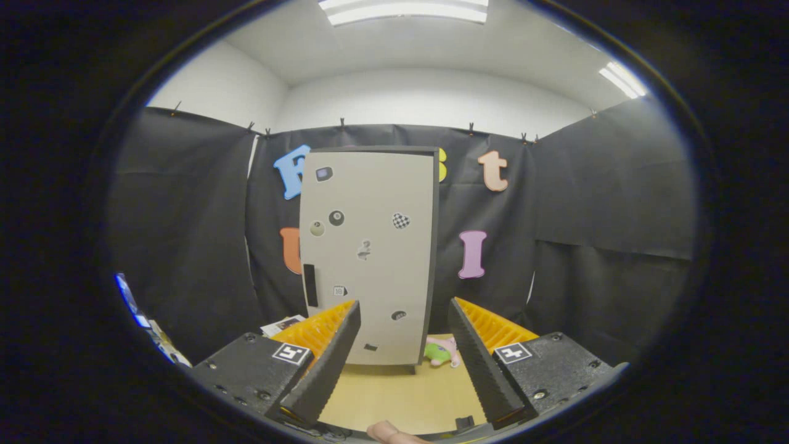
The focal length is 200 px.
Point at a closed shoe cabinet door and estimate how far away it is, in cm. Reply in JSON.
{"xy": [368, 259], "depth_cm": 54.1}
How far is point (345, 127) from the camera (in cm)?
109.6
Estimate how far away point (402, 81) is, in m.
1.156
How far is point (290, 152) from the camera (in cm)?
107.1
